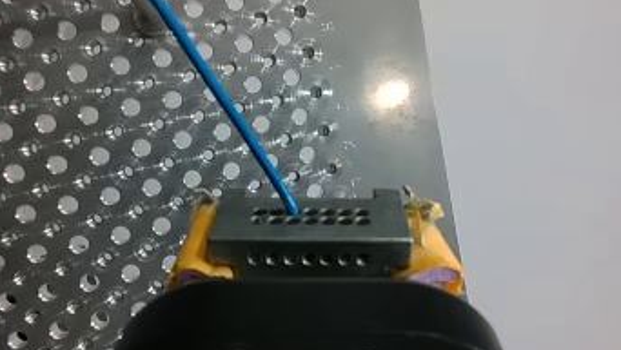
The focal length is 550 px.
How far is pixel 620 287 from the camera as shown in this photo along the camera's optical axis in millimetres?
364

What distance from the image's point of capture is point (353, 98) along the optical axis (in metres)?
0.29

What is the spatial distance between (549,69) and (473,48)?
0.163 ft

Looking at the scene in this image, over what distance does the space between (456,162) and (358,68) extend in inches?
3.43

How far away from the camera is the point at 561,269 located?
0.35 meters

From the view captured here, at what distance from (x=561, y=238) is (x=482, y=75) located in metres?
0.12

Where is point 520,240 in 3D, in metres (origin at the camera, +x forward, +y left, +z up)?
(0.343, -0.132, -0.041)

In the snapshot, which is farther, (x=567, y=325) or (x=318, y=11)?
(x=567, y=325)

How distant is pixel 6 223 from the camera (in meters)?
0.26

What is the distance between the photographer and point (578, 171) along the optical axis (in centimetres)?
34.7

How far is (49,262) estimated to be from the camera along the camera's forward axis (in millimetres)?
269

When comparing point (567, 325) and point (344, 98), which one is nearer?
point (344, 98)

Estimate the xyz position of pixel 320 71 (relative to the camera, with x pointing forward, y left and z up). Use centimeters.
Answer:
(28.8, -0.5, 5.4)

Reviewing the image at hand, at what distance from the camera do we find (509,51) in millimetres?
331

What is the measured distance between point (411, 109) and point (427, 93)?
13 millimetres

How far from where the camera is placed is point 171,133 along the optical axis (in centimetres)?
27.2

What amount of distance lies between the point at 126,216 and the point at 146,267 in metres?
0.03

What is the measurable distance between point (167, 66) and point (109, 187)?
6.6cm

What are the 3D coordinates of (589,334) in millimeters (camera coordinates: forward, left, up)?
(362, -186, -107)

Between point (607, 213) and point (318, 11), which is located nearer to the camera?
point (318, 11)

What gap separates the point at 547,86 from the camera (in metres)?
0.34
